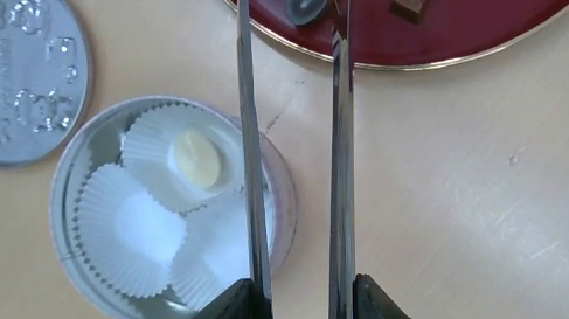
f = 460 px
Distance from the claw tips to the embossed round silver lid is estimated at 30.3cm.
